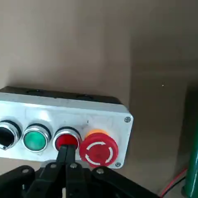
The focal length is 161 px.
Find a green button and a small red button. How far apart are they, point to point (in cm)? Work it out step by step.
Green button: pixel (34, 139), depth ~ 16.5 cm
Small red button: pixel (67, 139), depth ~ 16.4 cm
Difference across the image ~ 3.3 cm
Depth difference = 16.5 - 16.4 = 0.1 cm
Straight-line distance = sqrt(difference across the image**2 + depth difference**2) = sqrt(3.3**2 + 0.1**2) = 3.3 cm
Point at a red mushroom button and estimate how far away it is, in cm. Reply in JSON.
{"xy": [98, 149], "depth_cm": 15.7}
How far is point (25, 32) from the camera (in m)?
0.209
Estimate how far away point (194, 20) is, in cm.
20.2
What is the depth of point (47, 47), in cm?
21.4
